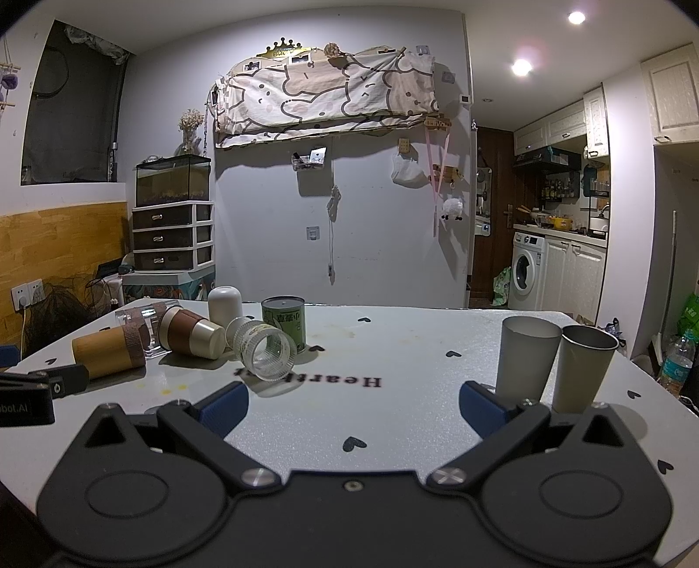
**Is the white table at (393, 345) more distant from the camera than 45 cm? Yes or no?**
Yes

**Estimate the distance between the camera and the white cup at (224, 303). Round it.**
Close to 51 cm.

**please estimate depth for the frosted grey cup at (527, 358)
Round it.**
The depth is 32 cm.

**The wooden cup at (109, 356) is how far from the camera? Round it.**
Roughly 38 cm from the viewpoint.

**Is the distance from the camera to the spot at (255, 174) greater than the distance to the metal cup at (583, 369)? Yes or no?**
Yes

